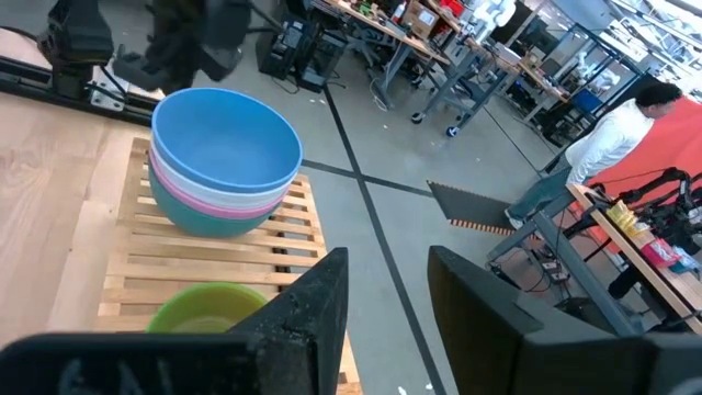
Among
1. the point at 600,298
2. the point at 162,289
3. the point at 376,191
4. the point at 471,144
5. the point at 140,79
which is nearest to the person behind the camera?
the point at 162,289

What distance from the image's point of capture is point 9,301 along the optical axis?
416 mm

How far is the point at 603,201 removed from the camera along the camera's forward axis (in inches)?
88.13

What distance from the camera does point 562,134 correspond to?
610.9cm

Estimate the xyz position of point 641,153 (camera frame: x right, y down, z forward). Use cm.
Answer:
(320.9, -52.7, 391.1)

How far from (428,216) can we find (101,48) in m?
2.440

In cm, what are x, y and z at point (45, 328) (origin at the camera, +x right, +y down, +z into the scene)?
(-36.4, 15.2, 41.6)

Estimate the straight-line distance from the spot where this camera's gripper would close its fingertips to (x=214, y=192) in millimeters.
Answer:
255

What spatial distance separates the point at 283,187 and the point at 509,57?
3.939 m

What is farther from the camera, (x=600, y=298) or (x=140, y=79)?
(x=600, y=298)

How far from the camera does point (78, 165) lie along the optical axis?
1.894 ft

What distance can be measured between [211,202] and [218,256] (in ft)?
0.334

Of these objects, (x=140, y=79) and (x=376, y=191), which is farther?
(x=376, y=191)

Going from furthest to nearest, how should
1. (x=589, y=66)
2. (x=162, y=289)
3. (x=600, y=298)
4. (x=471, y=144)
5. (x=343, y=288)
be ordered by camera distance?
(x=589, y=66) > (x=471, y=144) > (x=600, y=298) > (x=162, y=289) > (x=343, y=288)

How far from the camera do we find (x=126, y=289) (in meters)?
0.334

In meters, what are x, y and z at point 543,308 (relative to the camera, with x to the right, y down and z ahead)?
(0.036, 0.020, 0.066)

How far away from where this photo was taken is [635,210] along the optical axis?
7.978 ft

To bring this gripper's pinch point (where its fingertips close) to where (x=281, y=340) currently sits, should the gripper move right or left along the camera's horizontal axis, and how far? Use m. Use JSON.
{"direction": "left", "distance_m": 0.019}

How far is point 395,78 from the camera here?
183.23 inches

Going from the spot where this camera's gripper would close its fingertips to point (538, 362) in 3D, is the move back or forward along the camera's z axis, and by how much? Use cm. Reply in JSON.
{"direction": "back", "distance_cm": 5.6}

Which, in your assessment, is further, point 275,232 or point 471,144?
point 471,144

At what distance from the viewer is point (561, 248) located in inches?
92.64

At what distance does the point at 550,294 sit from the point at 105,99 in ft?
8.924

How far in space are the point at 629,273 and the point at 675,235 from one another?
0.443 m

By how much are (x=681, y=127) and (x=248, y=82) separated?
4344 millimetres

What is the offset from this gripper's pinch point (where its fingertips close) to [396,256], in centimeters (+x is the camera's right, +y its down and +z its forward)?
(26.4, 33.5, 213.8)

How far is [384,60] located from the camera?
177.07 inches
